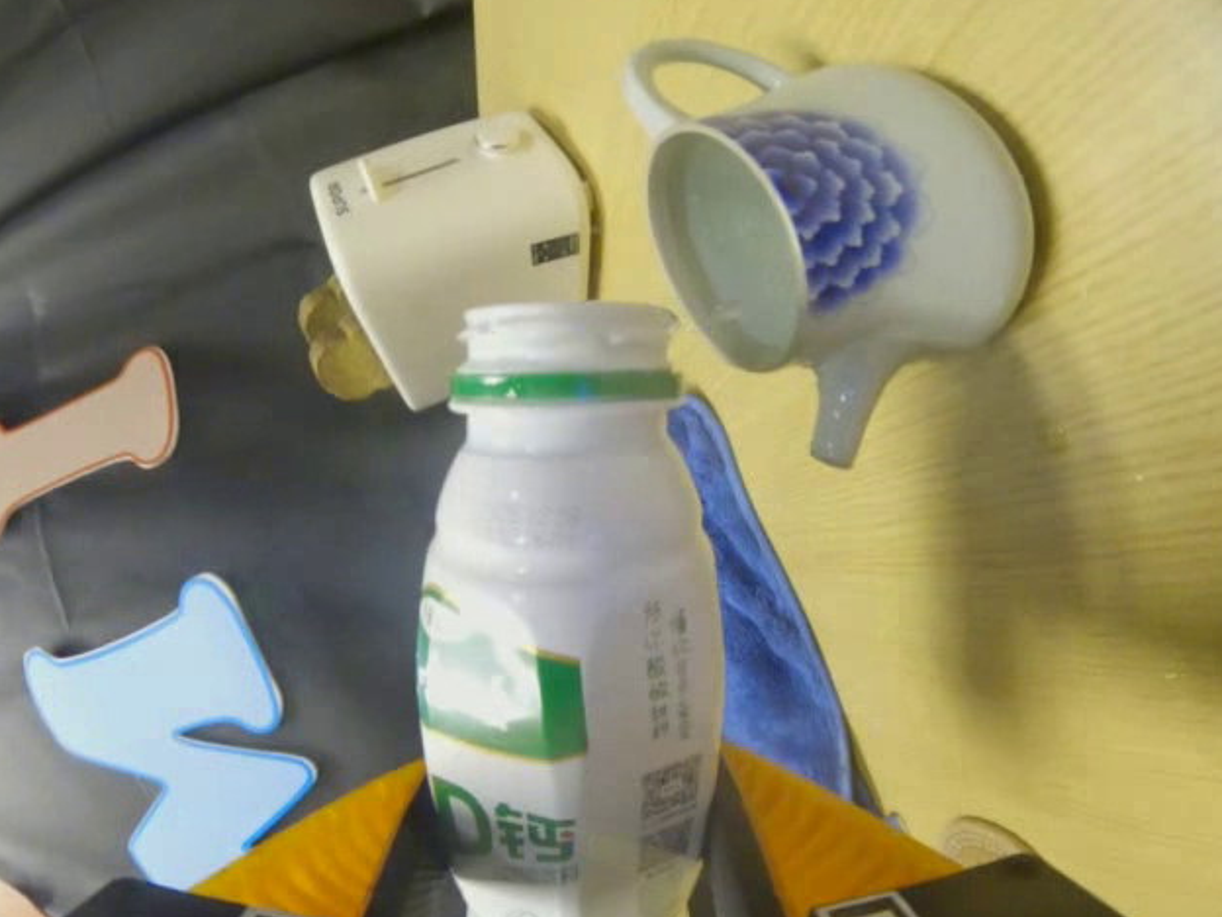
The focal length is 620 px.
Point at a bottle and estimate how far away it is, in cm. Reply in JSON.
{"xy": [566, 626], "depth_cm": 8.6}
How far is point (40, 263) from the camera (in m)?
0.408
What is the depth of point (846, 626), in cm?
29.6
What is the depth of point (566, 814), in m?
0.088
